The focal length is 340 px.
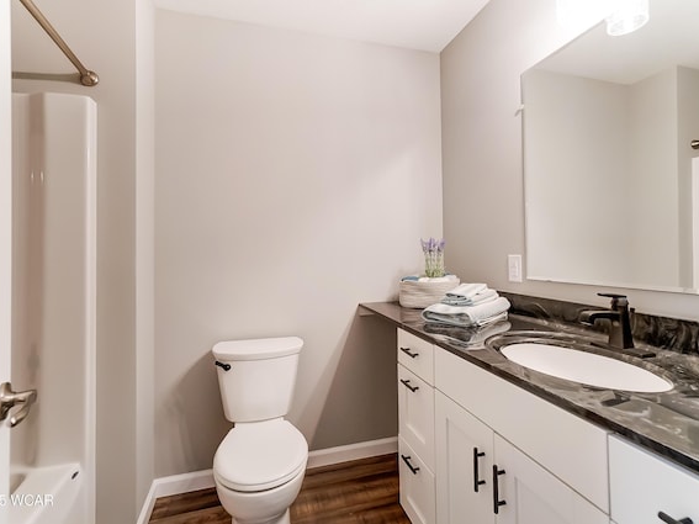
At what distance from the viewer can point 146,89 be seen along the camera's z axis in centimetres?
159

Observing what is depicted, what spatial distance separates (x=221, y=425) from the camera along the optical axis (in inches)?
70.9

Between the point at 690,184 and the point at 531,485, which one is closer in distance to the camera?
the point at 531,485

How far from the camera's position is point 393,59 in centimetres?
206

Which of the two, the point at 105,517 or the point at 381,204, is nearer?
the point at 105,517

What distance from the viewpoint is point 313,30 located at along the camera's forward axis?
1900mm

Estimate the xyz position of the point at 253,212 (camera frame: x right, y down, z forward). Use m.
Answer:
(-0.51, -0.26, 1.83)

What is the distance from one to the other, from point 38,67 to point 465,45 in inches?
79.1

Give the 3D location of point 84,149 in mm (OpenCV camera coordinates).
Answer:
(-1025, -434, 1337)

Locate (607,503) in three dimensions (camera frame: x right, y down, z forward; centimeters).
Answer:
(47, 44, 62)

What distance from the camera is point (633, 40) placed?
1.11m

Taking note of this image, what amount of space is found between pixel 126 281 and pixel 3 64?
3.05 feet

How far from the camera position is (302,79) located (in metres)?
1.92

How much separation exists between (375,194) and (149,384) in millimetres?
1531

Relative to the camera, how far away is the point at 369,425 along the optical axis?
79.7 inches

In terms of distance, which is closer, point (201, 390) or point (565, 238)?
point (565, 238)

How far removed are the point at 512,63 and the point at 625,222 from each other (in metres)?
0.93

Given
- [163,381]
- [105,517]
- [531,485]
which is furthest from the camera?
[163,381]

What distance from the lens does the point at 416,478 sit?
4.57 feet

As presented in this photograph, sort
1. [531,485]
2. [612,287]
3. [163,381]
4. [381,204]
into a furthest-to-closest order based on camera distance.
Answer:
[381,204], [163,381], [612,287], [531,485]

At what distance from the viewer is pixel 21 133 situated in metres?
1.31

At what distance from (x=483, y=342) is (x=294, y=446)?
0.87 m

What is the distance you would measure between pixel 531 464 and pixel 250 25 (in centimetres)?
226
